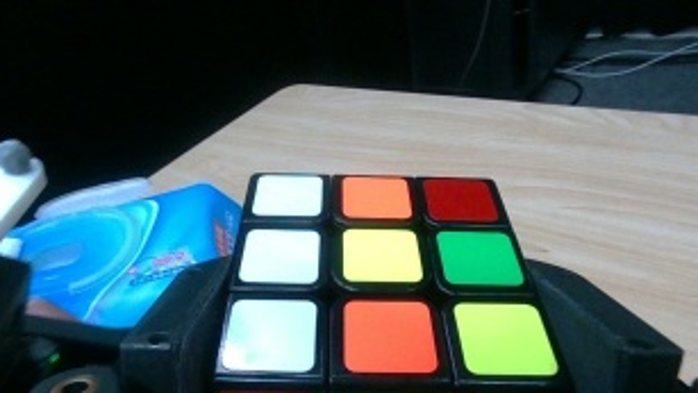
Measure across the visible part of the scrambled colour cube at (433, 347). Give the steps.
True span ≈ 5.5 cm
Edges: (222, 342), (556, 351)
Apparent span = sqrt((556 - 222)^2 + (351 - 342)^2) = 334 px
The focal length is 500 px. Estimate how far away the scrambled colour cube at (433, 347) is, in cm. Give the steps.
Distance from the camera = focal length * true span / apparent span = 500 * 5.5 / 334 = 8.2 cm
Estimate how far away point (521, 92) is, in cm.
156.6
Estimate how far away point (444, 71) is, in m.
1.459
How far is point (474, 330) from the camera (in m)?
0.083
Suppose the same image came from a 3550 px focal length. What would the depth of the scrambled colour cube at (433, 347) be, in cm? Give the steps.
Distance from the camera = focal length * true span / apparent span = 3550 * 5.5 / 334 = 58.5 cm
